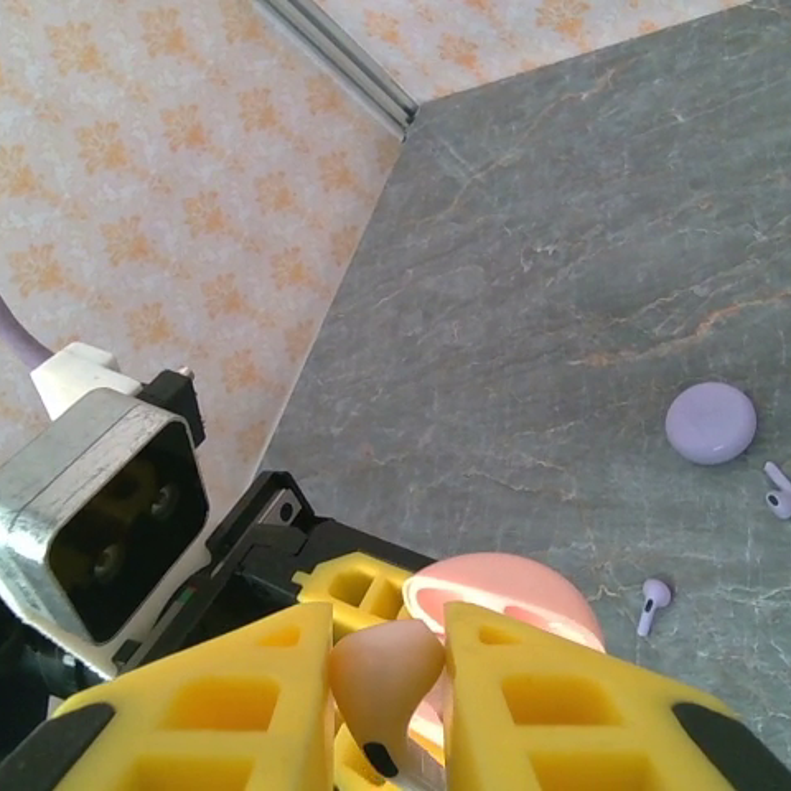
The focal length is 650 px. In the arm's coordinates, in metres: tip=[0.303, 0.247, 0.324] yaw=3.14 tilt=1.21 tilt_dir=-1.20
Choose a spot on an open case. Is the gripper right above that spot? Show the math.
Open case: pixel (516, 597)
Spot straight below the gripper: (393, 632)
Gap right in the picture ≈ -0.008 m, after correcting for the viewing angle (in raw pixels, the point is right of the landing spot)
Gap up in the picture ≈ 0.017 m
Picture right, in the arm's axes = (cos(yaw), sin(yaw)) = (cos(3.14), sin(3.14)) = (-1.000, 0.002)
Picture up, in the arm's axes = (-sin(yaw), cos(yaw)) = (-0.002, -1.000)
Move = gap right · picture right + gap up · picture up = -0.008 · (-1.000, 0.002) + 0.017 · (-0.002, -1.000) = (0.008, -0.017) m
Goal = tip + move = (0.303, 0.247) + (0.008, -0.017) = (0.311, 0.230) m
Length of the move = √(0.008² + (-0.017)²) = 0.019 m
Lined up (within 0.02 m)? 0.019 < 0.02, so yes
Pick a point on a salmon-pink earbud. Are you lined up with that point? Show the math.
Salmon-pink earbud: pixel (384, 668)
Spot straight below the gripper: (393, 632)
Gap right in the picture ≈ 0.005 m
Gap up in the picture ≈ -0.007 m
Picture right, in the arm's axes = (cos(yaw), sin(yaw)) = (cos(3.14), sin(3.14)) = (-1.000, 0.002)
Picture up, in the arm's axes = (-sin(yaw), cos(yaw)) = (-0.002, -1.000)
Move = gap right · picture right + gap up · picture up = 0.005 · (-1.000, 0.002) + (-0.007) · (-0.002, -1.000) = (-0.005, 0.007) m
Goal = tip + move = (0.303, 0.247) + (-0.005, 0.007) = (0.298, 0.254) m
Length of the move = √((-0.005)² + 0.007²) = 0.009 m
Lined up (within 0.02 m)? 0.009 < 0.02, so yes
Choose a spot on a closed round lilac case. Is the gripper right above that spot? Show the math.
Closed round lilac case: pixel (711, 422)
Spot straight below the gripper: (393, 632)
Gap right in the picture ≈ -0.018 m, after correcting for the viewing angle (in raw pixels, the point is right of the landing spot)
Gap up in the picture ≈ 0.171 m
Picture right, in the arm's axes = (cos(yaw), sin(yaw)) = (cos(3.14), sin(3.14)) = (-1.000, 0.002)
Picture up, in the arm's axes = (-sin(yaw), cos(yaw)) = (-0.002, -1.000)
Move = gap right · picture right + gap up · picture up = -0.018 · (-1.000, 0.002) + 0.171 · (-0.002, -1.000) = (0.018, -0.171) m
Goal = tip + move = (0.303, 0.247) + (0.018, -0.171) = (0.321, 0.076) m
Length of the move = √(0.018² + (-0.171)²) = 0.172 m
Lined up (within 0.02 m)? 0.172 ≥ 0.02, so no
